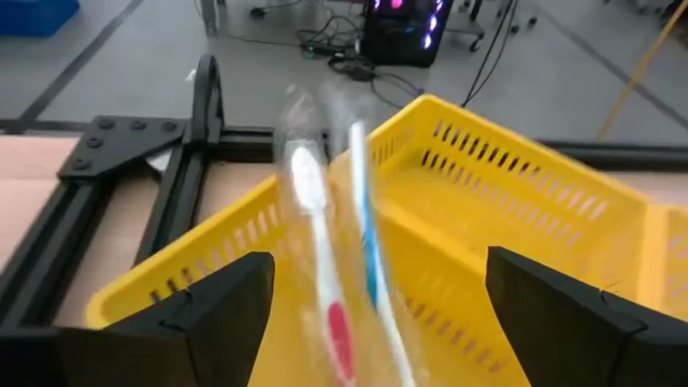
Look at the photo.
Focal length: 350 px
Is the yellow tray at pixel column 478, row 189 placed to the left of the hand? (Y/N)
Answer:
N
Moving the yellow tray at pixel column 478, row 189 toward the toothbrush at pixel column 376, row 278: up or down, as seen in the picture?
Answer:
down
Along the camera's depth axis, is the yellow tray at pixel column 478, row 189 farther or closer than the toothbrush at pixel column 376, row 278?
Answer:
farther
